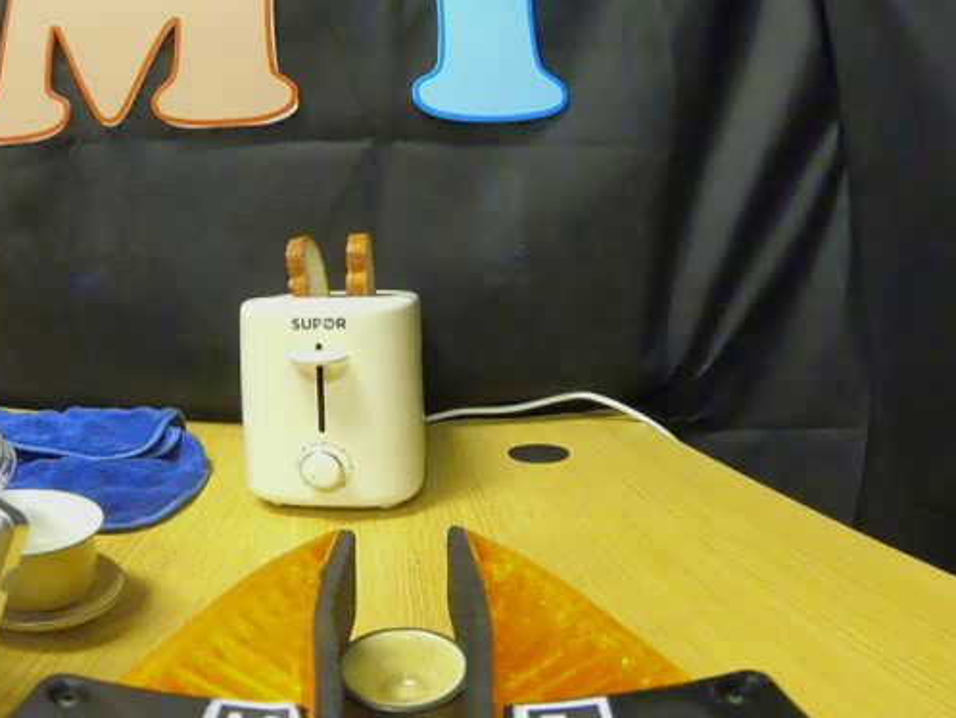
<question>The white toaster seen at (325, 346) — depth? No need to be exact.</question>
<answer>42cm</answer>
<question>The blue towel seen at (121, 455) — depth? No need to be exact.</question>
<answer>47cm</answer>
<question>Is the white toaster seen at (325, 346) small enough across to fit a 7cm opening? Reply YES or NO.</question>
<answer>NO</answer>
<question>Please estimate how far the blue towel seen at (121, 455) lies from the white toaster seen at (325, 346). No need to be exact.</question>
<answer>23cm</answer>
